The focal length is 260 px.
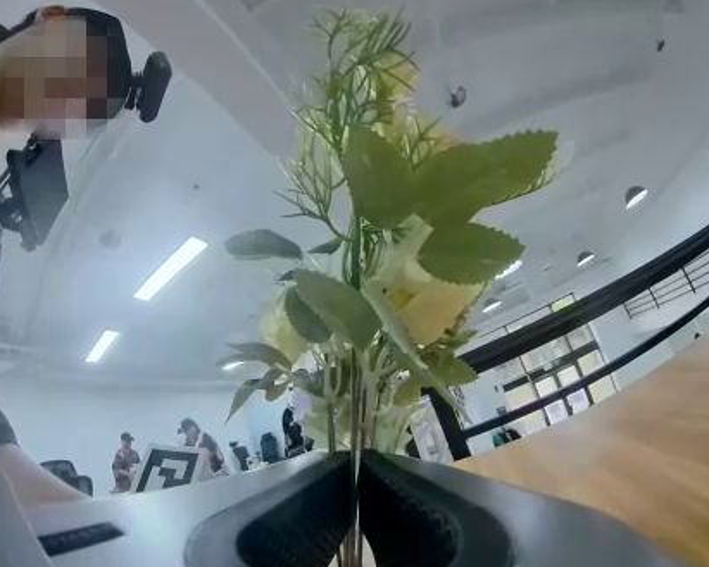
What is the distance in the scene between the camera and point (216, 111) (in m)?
1.988

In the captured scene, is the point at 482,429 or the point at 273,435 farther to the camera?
the point at 273,435

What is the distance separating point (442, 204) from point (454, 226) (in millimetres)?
10

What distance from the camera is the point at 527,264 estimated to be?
5.450 metres

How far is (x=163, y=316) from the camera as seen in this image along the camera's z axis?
12.740 feet

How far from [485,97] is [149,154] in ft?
11.933

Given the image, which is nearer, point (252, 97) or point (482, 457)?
point (482, 457)

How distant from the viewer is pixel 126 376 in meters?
4.263

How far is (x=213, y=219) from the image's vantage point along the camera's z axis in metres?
3.043

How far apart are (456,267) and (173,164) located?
10.013 feet

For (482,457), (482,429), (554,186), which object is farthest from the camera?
(554,186)

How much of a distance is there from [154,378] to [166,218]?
4229mm

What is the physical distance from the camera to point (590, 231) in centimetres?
475.0

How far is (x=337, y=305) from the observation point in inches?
4.06

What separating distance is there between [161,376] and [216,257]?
3.786 m

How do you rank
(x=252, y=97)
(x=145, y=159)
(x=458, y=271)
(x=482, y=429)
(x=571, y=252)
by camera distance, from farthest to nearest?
1. (x=571, y=252)
2. (x=145, y=159)
3. (x=252, y=97)
4. (x=482, y=429)
5. (x=458, y=271)

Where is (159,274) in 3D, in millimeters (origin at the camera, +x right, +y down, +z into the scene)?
(-2037, -146, 2378)

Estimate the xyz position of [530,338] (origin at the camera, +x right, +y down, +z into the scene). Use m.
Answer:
(0.545, 0.156, 0.700)

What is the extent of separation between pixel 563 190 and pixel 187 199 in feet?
20.305

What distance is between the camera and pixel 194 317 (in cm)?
426.8

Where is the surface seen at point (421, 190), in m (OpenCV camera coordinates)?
(0.027, -0.038, 0.103)

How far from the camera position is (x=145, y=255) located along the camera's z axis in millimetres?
2937

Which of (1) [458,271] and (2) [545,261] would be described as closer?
(1) [458,271]
